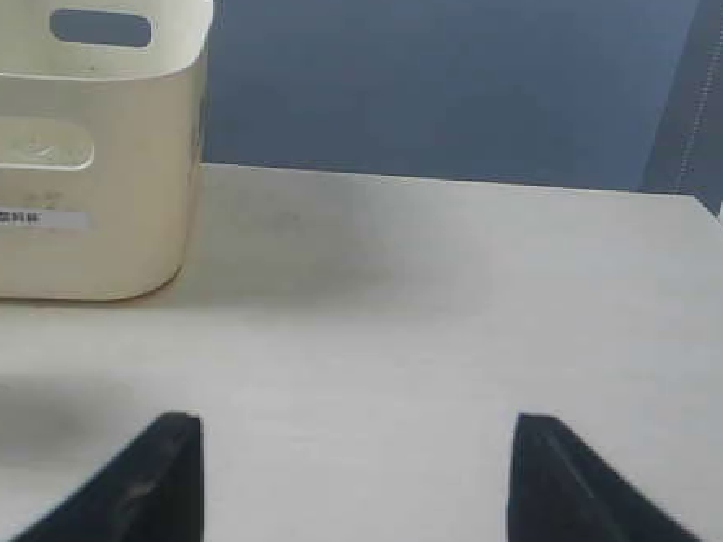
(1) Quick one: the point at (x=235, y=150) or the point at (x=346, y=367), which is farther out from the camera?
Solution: the point at (x=235, y=150)
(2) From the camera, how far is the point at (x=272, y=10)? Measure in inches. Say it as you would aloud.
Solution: thirty-six inches
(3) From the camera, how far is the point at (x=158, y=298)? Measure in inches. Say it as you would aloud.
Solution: nineteen inches
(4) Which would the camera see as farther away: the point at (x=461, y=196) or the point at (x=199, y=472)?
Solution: the point at (x=461, y=196)
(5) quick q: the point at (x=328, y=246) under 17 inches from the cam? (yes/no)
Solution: no
